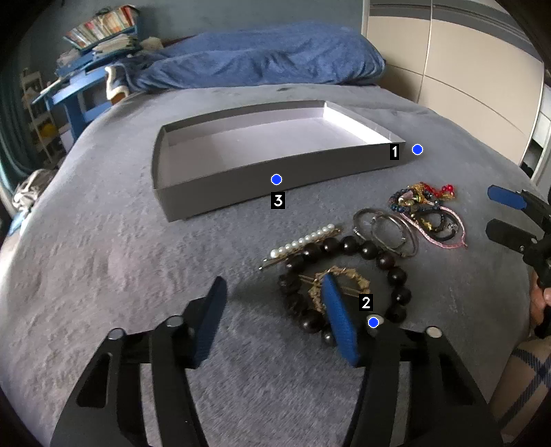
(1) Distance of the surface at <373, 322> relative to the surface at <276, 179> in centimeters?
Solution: 13.9 cm.
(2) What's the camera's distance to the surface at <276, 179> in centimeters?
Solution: 18.0 cm.
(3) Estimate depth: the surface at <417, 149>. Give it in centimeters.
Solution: 29.8 cm.
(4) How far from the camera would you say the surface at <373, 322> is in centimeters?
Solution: 7.2 cm.
